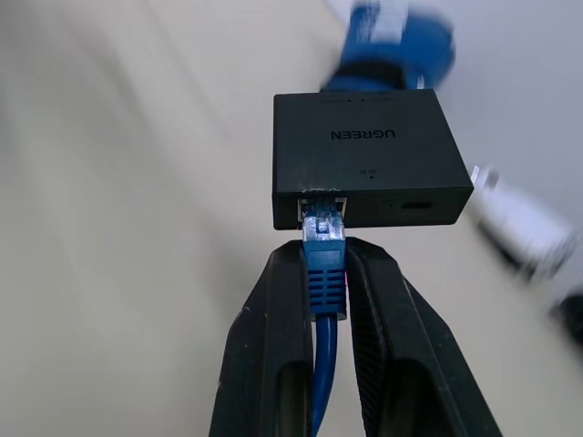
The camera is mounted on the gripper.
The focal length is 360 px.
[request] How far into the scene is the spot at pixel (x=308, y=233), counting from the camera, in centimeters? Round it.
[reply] 9 centimeters
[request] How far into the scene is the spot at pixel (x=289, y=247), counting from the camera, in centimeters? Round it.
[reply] 9 centimeters
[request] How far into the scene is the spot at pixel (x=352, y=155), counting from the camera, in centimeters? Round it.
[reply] 10 centimeters
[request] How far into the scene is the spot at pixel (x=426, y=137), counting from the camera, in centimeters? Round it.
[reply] 10 centimeters
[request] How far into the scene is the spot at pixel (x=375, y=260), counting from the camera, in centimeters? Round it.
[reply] 8 centimeters
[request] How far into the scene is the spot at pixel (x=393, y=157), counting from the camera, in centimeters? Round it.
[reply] 10 centimeters
